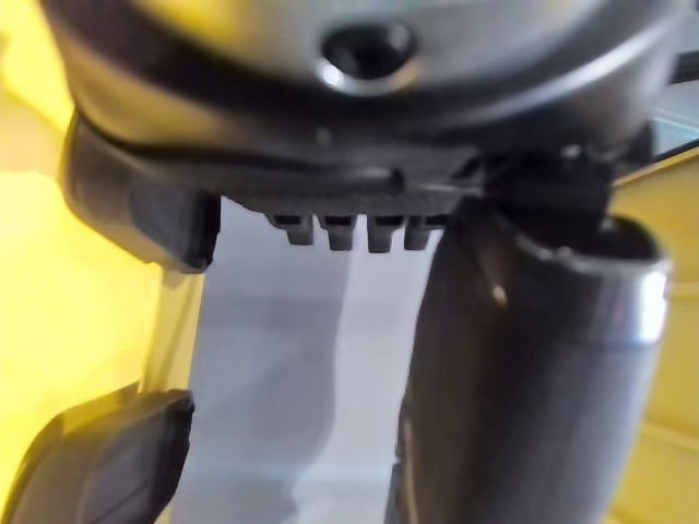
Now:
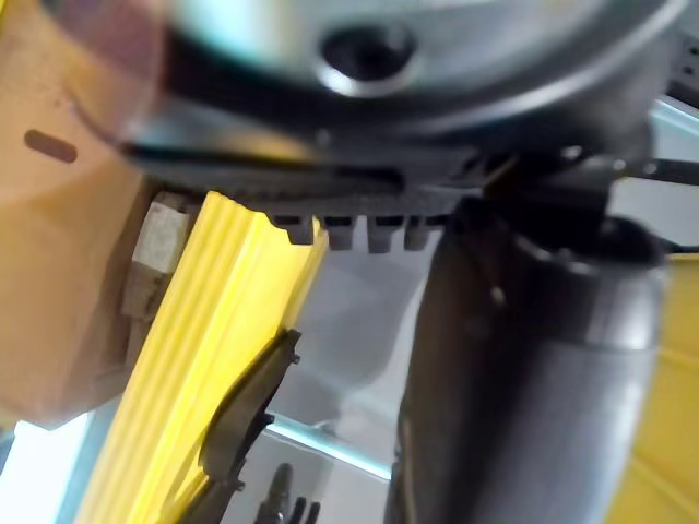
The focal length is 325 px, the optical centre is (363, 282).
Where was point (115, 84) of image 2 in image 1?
moved
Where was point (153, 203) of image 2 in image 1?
out of view
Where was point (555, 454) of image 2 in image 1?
moved
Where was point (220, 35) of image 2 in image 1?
moved
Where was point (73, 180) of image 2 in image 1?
out of view
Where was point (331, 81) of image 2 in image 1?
moved
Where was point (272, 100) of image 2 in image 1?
on the gripper
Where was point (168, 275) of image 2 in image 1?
out of view
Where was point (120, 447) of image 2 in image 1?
out of view
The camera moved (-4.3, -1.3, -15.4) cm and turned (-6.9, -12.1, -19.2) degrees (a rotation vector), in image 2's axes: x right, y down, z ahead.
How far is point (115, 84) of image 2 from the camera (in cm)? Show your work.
Match in image 1: it moved, so can't triangulate
Depth by eye ≈ 4.3 cm
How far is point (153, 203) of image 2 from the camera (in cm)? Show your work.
Match in image 1: out of view, so can't triangulate
Depth by eye ≈ 46.2 cm
